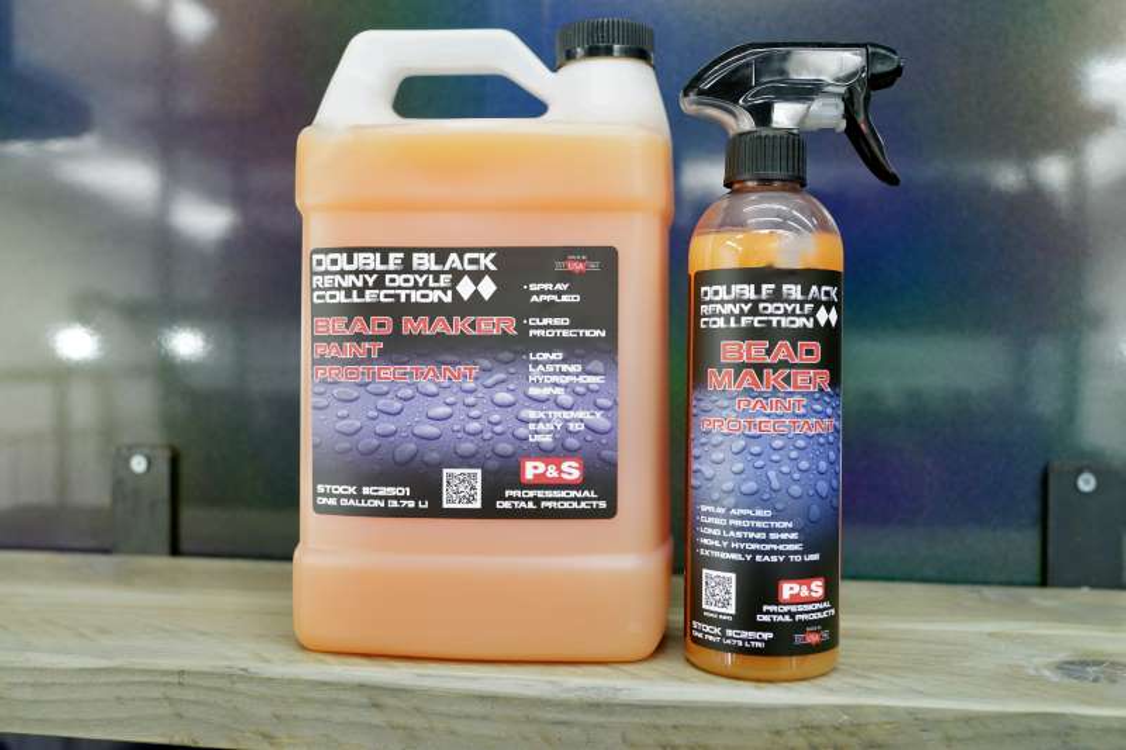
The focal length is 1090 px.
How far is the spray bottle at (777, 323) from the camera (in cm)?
44.2
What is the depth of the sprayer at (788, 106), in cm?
44.2
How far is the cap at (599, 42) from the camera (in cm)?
49.1
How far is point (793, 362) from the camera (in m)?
0.41
